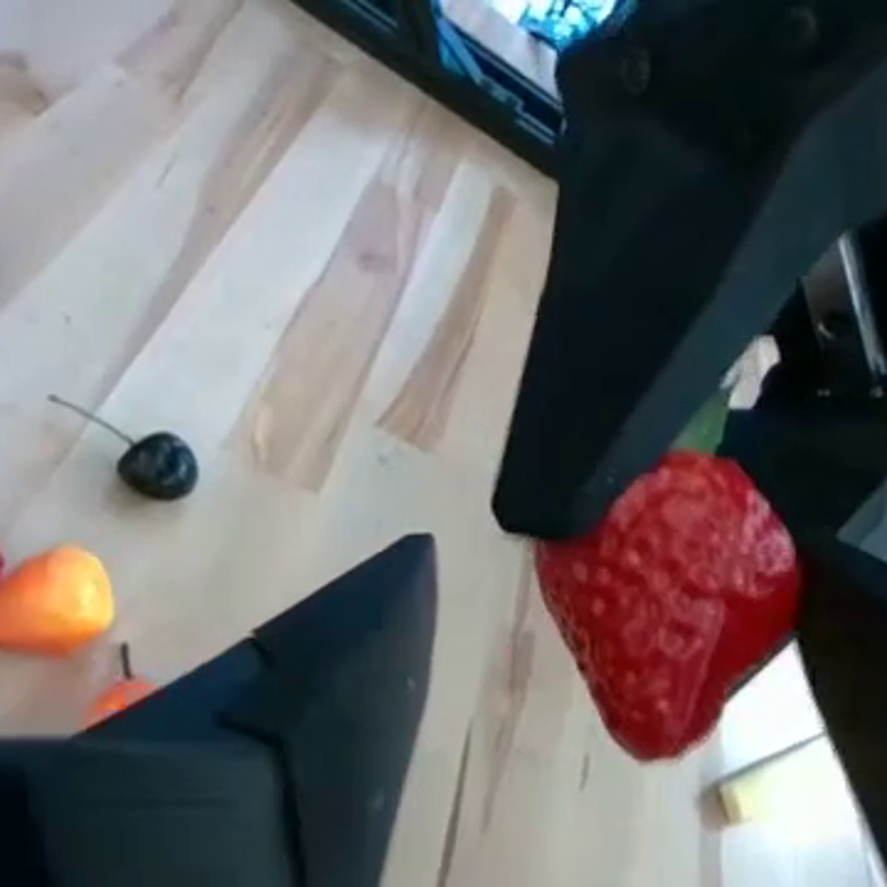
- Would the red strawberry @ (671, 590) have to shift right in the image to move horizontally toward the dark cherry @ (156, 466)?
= no
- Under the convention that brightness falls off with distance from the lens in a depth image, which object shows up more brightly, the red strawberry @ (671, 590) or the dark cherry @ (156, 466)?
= the red strawberry
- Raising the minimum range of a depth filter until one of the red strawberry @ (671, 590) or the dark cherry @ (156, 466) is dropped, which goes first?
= the red strawberry
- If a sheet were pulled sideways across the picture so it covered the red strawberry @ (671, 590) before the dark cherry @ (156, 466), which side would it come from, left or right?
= right
